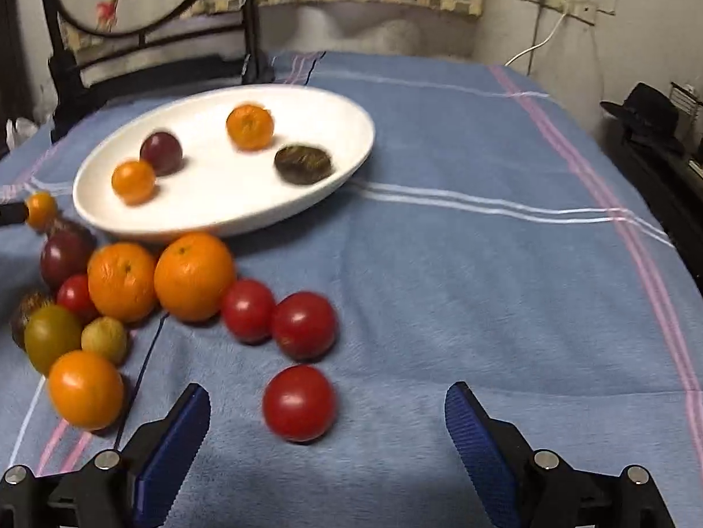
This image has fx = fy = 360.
Picture a shutter sliding down over the image from the top. Which gets covered first: the orange at [196, 271] or the red tomato at [299, 401]?
The orange

The orange at [196, 271] would end up on which side, left or right, if the picture were turned through 180°?
Right

